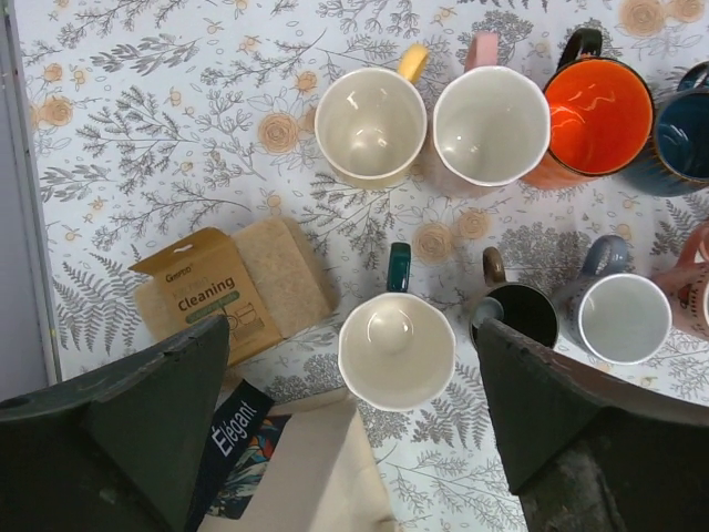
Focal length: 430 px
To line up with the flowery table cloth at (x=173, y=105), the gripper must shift left.
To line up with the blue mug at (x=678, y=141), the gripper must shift right.
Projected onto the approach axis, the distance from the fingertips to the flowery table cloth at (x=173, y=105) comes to 31.0 cm.
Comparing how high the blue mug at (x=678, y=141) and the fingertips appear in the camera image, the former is higher.
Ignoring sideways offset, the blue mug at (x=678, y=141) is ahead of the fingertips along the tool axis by 26.3 cm.
